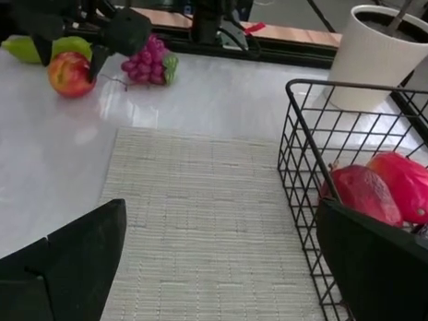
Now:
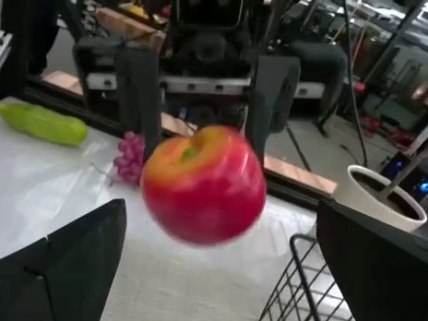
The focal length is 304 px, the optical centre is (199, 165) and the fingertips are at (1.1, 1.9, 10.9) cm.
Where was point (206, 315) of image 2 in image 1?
[230, 172]
